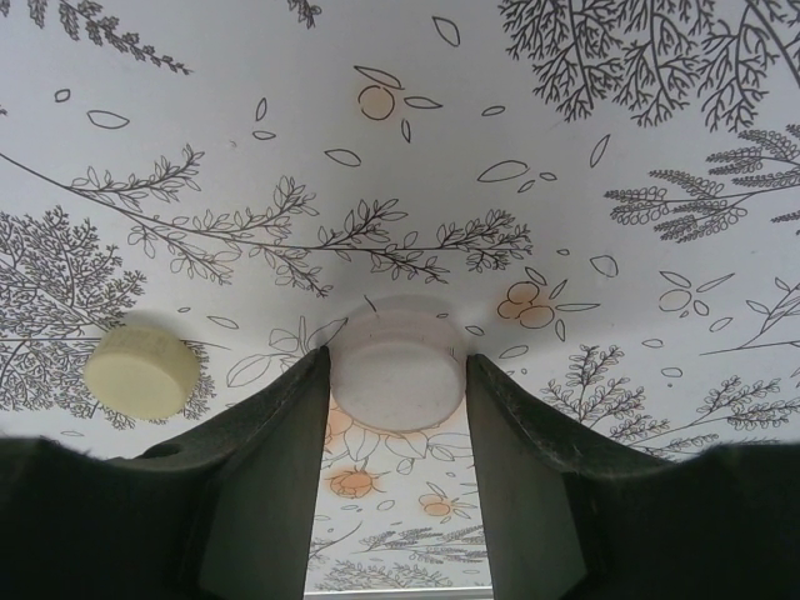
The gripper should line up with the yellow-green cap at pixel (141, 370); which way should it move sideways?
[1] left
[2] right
1
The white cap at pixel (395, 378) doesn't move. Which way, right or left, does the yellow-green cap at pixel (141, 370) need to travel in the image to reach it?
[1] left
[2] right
2
